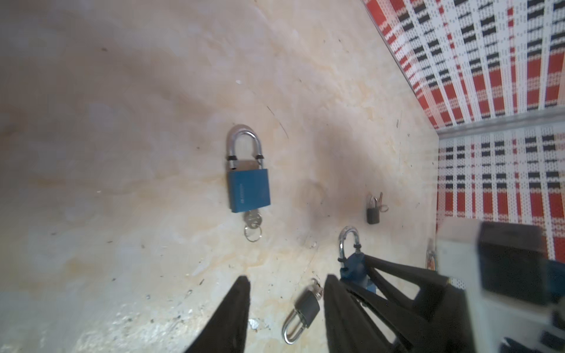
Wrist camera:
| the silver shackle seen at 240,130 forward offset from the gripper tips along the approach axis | 151 millimeters. |
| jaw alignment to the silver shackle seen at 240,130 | Left 47 millimeters; up 32 millimeters. |
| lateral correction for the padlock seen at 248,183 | Left. |
